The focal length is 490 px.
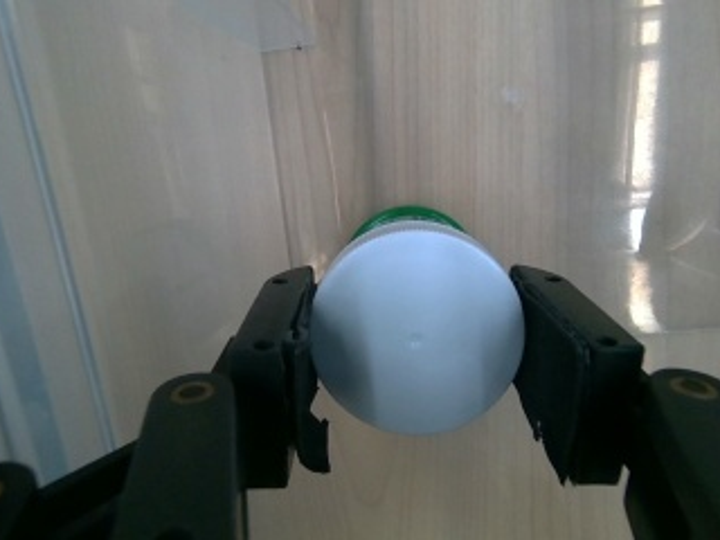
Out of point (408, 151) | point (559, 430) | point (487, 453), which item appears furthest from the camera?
point (487, 453)

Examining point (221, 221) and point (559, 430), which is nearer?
point (559, 430)

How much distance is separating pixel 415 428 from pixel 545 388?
0.025 metres

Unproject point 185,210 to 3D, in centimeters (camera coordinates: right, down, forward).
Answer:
(-5.4, -1.8, 15.1)

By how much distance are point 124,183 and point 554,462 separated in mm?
139

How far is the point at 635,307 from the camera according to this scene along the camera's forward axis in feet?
0.478

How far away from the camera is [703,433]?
57mm

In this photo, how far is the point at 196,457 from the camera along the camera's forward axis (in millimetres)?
57

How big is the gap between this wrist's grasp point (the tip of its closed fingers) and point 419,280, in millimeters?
25

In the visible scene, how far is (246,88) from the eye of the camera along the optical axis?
141mm

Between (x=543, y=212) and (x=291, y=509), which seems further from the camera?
(x=291, y=509)

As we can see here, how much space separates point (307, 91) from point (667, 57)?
0.098 meters

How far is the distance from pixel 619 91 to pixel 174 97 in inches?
4.94

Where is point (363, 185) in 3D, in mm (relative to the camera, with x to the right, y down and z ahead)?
(1, -25, 144)

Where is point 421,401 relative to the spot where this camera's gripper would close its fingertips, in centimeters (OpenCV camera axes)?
(0.0, 1.8, -2.2)

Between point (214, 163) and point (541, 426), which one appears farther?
point (214, 163)

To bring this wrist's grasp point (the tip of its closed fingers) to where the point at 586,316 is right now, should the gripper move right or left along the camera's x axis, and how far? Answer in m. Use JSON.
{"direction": "right", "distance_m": 0.026}

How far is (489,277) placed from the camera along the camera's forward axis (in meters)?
0.088

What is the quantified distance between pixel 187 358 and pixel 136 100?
0.271 feet

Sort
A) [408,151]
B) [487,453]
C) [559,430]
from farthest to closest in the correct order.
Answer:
1. [487,453]
2. [408,151]
3. [559,430]

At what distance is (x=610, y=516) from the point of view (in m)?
0.165

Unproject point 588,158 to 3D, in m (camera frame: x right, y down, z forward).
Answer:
(0.064, -0.031, 0.136)

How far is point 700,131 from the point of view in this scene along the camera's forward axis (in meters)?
0.132

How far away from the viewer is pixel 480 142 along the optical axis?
138mm

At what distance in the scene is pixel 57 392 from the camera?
0.567ft

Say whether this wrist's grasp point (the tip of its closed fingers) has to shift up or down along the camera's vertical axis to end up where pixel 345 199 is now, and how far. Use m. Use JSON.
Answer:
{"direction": "up", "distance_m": 0.028}

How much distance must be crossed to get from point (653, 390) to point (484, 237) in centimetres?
8.3
